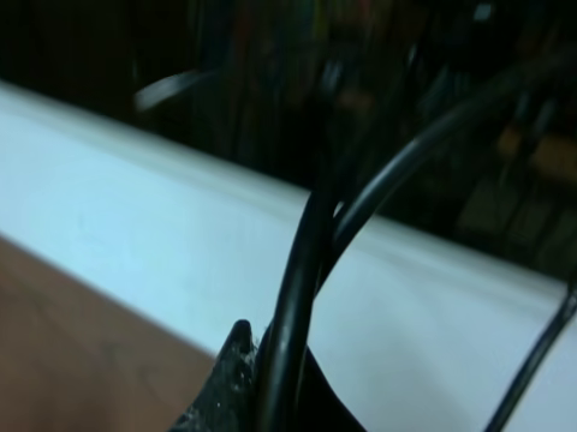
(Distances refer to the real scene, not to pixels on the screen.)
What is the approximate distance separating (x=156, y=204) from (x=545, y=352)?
1.993 ft

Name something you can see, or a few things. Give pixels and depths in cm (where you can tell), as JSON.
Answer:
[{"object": "white wall", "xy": [117, 204], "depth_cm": 71.5}, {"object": "black cable", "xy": [296, 288]}]

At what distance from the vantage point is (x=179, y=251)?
696mm

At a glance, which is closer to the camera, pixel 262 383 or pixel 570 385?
pixel 262 383

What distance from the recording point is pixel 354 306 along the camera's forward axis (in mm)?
597

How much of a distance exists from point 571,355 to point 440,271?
0.577ft

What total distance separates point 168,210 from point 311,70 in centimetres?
33.2

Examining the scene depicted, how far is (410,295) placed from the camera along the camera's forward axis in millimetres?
554

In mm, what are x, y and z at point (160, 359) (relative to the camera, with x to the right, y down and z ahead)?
(-245, 275, 727)

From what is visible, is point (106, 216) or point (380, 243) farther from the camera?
point (106, 216)

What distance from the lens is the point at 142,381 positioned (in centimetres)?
68.2

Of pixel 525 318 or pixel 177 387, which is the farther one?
pixel 177 387

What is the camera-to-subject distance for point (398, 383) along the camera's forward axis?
62.0cm

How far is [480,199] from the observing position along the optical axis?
1.813 ft

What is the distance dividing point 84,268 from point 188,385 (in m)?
0.36

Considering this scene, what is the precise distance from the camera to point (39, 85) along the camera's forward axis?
0.78m

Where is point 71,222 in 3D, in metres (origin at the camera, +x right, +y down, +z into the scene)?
(-0.462, 0.014, 0.791)

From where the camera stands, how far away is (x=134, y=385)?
67.2 centimetres
